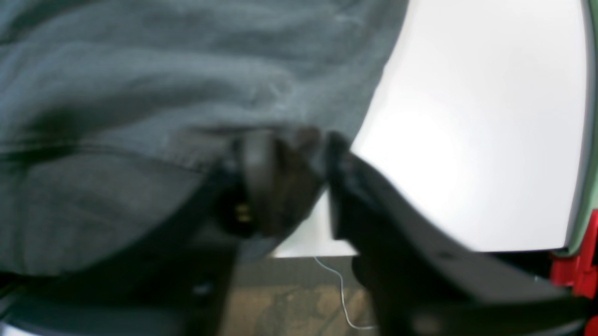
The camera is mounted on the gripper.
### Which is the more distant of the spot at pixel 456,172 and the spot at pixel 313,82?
The spot at pixel 456,172.

